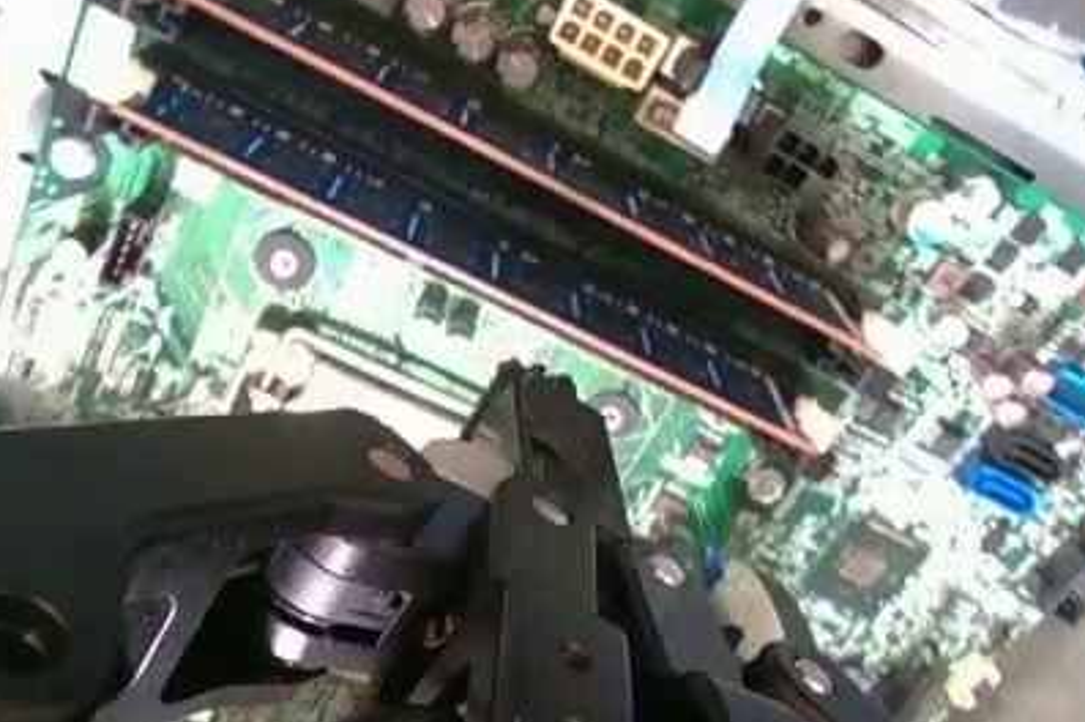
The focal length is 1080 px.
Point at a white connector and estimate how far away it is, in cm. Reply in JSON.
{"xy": [599, 36], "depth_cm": 18.2}
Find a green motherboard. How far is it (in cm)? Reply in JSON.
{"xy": [252, 304], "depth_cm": 22.0}
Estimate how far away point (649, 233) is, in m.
0.177
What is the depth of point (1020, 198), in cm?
20.8
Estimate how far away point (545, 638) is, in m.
0.092
